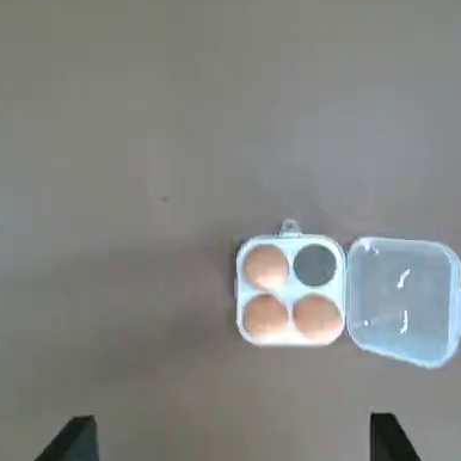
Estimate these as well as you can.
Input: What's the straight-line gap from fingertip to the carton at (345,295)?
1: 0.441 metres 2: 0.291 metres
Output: 2
